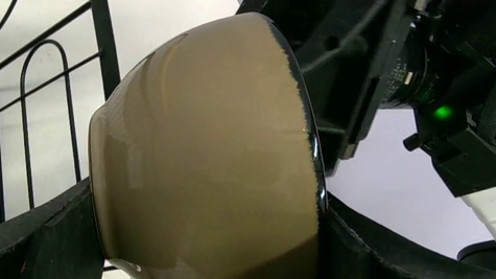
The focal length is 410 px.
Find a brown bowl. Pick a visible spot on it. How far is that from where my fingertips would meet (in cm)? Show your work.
Where the fingertips would meet: at (206, 183), depth ≈ 14.9 cm
Brown bowl: at (207, 172), depth ≈ 10.0 cm
Ahead = object depth - fingertip depth = 10.0 - 14.9 = -4.9 cm
Right of the fingertips ≈ 0.2 cm
Down from the fingertips ≈ -0.8 cm
Straight-line distance = sqrt(ahead^2 + right^2 + down^2) = sqrt((-4.9)^2 + 0.2^2 + (-0.8)^2) = 5.0 cm
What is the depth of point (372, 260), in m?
0.076
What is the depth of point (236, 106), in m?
0.103
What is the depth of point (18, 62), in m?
0.416
